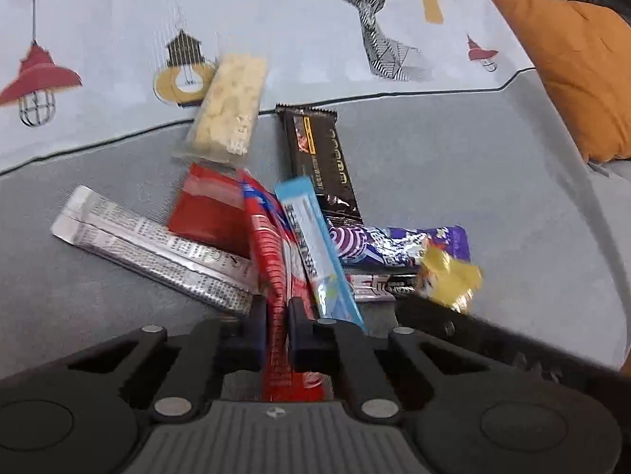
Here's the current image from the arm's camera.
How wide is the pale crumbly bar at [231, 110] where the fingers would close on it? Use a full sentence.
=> The span of the pale crumbly bar at [231, 110] from edge to edge is 4.4 centimetres.
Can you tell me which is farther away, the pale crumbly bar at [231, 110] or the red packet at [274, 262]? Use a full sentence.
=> Depth comparison of the pale crumbly bar at [231, 110] and the red packet at [274, 262]: the farther is the pale crumbly bar.
